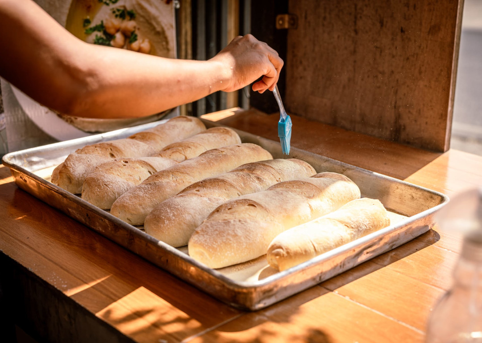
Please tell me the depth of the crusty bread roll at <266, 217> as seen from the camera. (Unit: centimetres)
107.1 cm.
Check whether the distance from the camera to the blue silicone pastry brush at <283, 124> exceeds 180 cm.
No.
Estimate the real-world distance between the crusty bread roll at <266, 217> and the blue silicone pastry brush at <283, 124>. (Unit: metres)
0.265 m.
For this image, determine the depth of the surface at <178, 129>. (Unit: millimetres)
1495 mm.
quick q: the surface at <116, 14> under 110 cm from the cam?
No.
